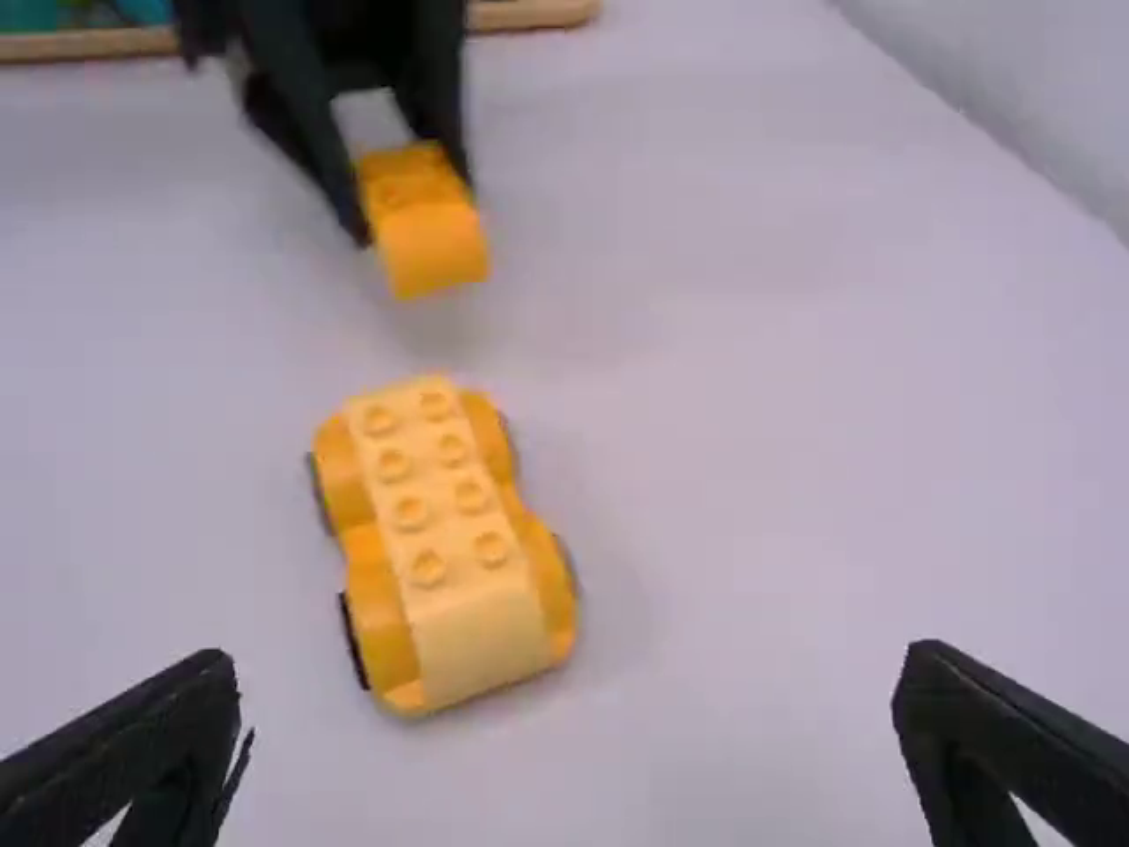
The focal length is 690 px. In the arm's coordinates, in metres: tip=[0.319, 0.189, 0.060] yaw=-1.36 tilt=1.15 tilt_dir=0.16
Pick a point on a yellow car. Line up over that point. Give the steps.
Yellow car: pixel (461, 590)
Where the gripper would land: (527, 827)
Offset right in the image ~ -0.019 m
Offset up in the image ~ 0.044 m
Image right, in the arm's axes = (cos(yaw), sin(yaw)) = (cos(-1.36), sin(-1.36)) = (0.209, -0.978)
Image up, in the arm's axes = (-sin(yaw), cos(yaw)) = (0.978, 0.209)
Move = offset right * image right + offset up * image up = -0.019 * (0.209, -0.978) + 0.044 * (0.978, 0.209) = (0.039, 0.028) m
Target = tip + move = (0.319, 0.189) + (0.039, 0.028) = (0.358, 0.217) m
Length of the move = sqrt(0.039**2 + 0.028**2) = 0.048 m
Lined up before the move (within 0.02 m)? 0.048 >= 0.02, so no
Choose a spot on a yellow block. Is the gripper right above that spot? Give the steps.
Yellow block: pixel (420, 210)
Where the gripper would land: (527, 827)
Offset right in the image ~ -0.042 m
Offset up in the image ~ 0.152 m
Image right, in the arm's axes = (cos(yaw), sin(yaw)) = (cos(-1.36), sin(-1.36)) = (0.209, -0.978)
Image up, in the arm's axes = (-sin(yaw), cos(yaw)) = (0.978, 0.209)
Move = offset right * image right + offset up * image up = -0.042 * (0.209, -0.978) + 0.152 * (0.978, 0.209) = (0.140, 0.073) m
Target = tip + move = (0.319, 0.189) + (0.140, 0.073) = (0.459, 0.262) m
Length of the move = sqrt(0.140**2 + 0.073**2) = 0.158 m
Lined up (within 0.02 m)? 0.158 >= 0.02, so no
